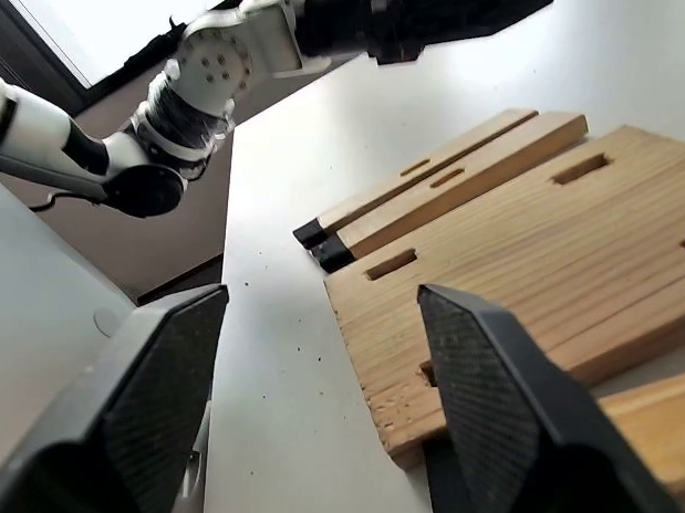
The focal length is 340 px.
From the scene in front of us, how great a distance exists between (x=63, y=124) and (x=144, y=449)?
371 mm

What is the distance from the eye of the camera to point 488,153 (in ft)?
0.932

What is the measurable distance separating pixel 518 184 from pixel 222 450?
28.0cm

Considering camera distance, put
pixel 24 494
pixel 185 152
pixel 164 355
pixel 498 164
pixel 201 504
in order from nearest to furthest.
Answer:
pixel 24 494 < pixel 164 355 < pixel 201 504 < pixel 498 164 < pixel 185 152

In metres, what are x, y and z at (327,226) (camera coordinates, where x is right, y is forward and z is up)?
(-0.016, 0.337, 0.030)

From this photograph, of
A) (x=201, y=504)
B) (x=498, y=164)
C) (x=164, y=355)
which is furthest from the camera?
(x=498, y=164)

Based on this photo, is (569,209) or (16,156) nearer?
(569,209)

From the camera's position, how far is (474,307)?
0.243ft

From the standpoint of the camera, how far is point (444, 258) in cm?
22.3

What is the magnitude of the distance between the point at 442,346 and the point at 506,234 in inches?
6.03

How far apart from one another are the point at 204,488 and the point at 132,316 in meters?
0.207

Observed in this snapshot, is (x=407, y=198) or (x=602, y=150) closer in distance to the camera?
(x=602, y=150)

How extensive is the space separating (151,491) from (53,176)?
0.371 metres

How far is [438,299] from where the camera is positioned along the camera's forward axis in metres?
0.089

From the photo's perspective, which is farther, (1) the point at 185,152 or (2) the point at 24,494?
(1) the point at 185,152

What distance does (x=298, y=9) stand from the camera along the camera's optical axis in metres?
0.282

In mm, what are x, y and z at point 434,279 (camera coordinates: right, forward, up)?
(58, 212, -15)

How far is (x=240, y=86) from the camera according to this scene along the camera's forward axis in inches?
12.78

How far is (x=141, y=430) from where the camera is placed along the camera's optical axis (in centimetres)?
5.8

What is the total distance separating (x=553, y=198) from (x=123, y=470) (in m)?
0.249

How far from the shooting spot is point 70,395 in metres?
0.054

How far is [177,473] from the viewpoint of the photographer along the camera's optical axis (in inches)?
2.69

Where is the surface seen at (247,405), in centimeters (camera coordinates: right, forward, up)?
(-7.1, 24.5, -11.2)
